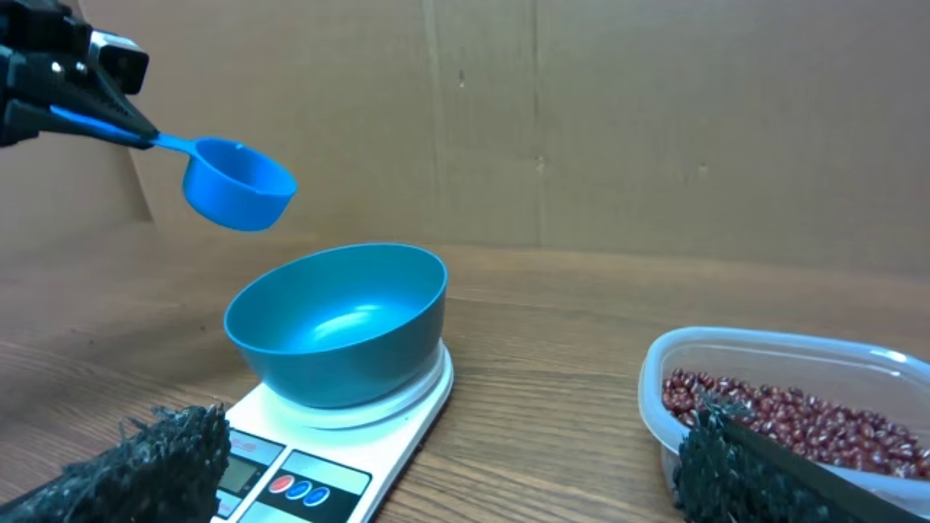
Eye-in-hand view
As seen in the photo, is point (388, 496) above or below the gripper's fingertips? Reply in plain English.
Point (388, 496) appears below the gripper's fingertips in the photo.

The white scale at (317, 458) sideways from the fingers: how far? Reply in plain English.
Seen from the wrist camera, the white scale is offset from the fingertips by 9.7 cm left.

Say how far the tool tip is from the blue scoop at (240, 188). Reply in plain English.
The distance from the fingertips to the blue scoop at (240, 188) is 32.1 cm.

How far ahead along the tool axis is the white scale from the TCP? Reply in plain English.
The approach depth from the fingertips to the white scale is about 15.7 cm.

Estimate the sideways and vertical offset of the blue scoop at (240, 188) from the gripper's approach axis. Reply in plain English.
In gripper coordinates, pointing the fingers straight at the blue scoop at (240, 188) calls for a shift of 16.8 cm left and 2.7 cm down.

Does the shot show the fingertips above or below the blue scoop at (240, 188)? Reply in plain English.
The fingertips appear below the blue scoop at (240, 188) in the shot.

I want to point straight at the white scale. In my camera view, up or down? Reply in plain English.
In image space, the end effector points at the white scale after moving down.

